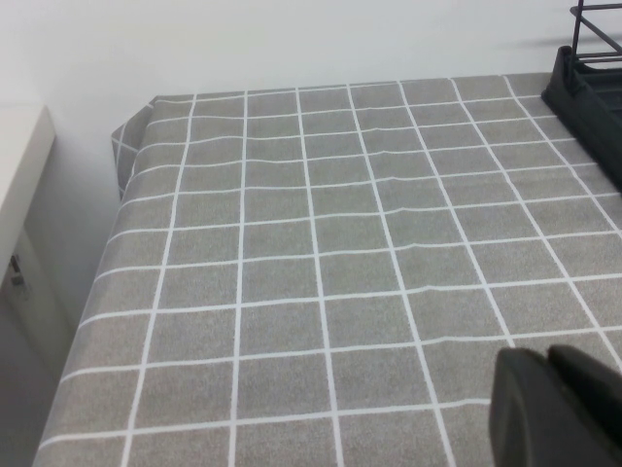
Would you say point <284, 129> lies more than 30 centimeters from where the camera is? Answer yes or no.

yes

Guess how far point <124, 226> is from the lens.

42.1 centimeters

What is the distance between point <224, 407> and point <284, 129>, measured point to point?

30.1 centimeters

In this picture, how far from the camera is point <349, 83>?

58.6 centimeters

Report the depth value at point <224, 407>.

28.5 centimeters

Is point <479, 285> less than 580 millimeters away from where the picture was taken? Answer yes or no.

yes

